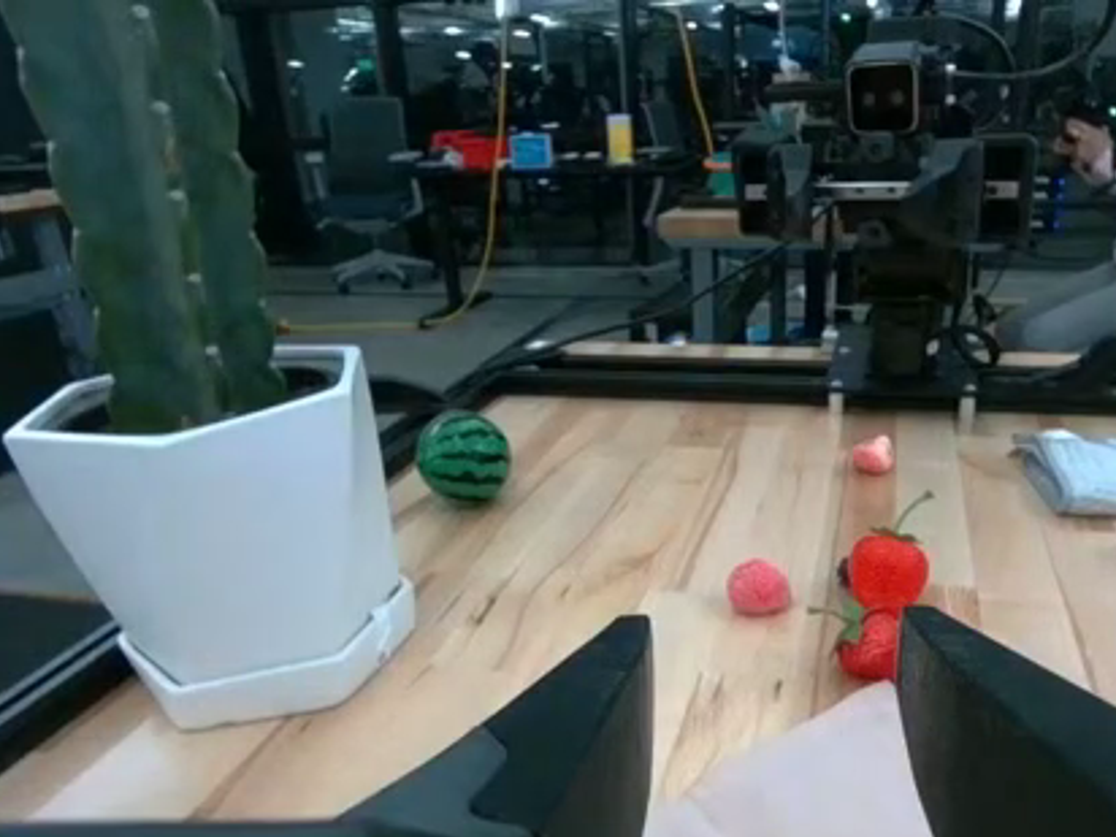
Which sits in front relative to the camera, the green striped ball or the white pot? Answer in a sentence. The white pot is closer to the camera.
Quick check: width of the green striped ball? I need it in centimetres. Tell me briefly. 5.9 centimeters or so.
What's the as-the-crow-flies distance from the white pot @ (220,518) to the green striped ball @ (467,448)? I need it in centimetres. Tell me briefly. approx 23.5 centimeters
